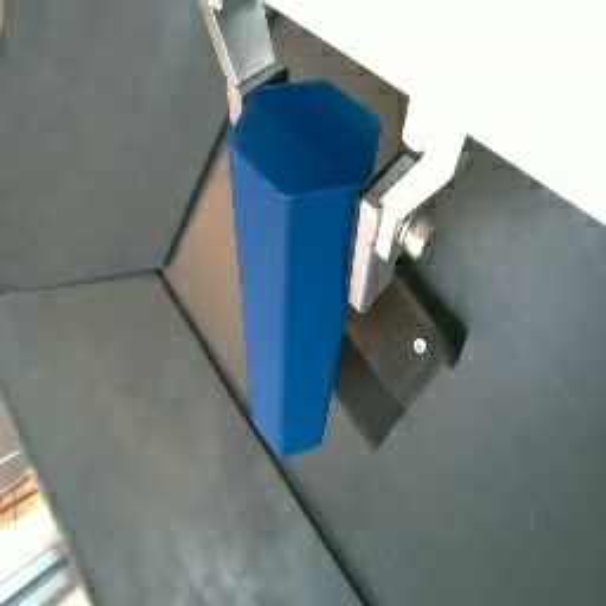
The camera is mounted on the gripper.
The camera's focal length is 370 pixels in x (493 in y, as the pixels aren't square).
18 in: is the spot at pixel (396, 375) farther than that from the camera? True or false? false
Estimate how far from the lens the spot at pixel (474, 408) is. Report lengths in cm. about 31.3 cm
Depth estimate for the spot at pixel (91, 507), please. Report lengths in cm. about 39.6 cm
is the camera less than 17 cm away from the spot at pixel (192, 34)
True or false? false
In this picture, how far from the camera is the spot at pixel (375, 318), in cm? about 34.0 cm
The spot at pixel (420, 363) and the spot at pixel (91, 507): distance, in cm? about 36.1 cm
